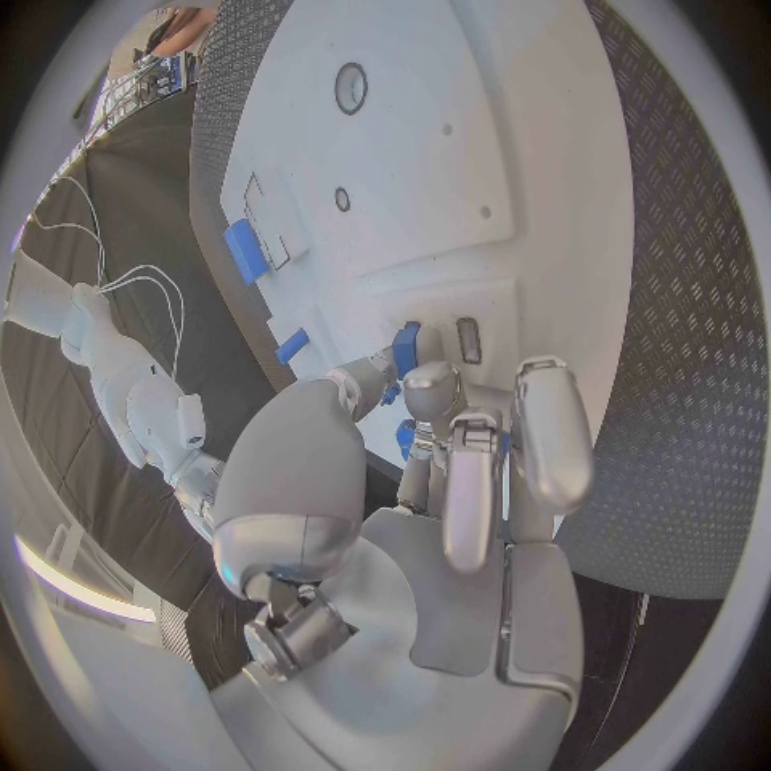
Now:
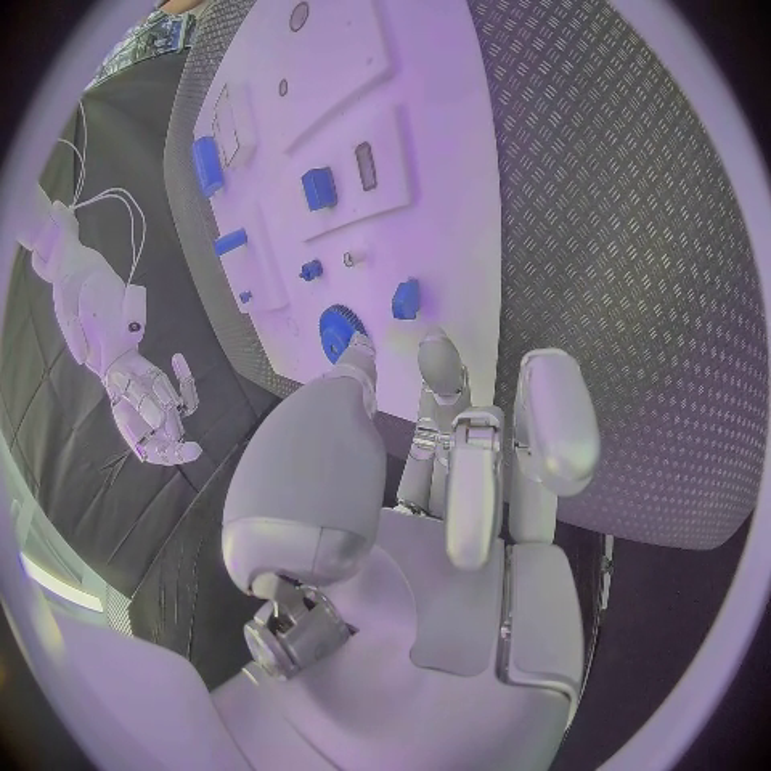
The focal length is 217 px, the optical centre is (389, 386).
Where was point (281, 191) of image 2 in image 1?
[350, 311]
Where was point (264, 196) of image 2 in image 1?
[325, 305]
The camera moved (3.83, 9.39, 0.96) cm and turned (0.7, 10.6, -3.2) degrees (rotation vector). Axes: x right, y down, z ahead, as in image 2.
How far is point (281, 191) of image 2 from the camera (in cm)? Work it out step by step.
Same point in image 1: (350, 311)
Lens distortion: too large to triangulate
Depth: about 15.6 cm
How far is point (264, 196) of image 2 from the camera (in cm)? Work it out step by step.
Same point in image 1: (325, 305)
Lens distortion: too large to triangulate
Depth: about 16.9 cm
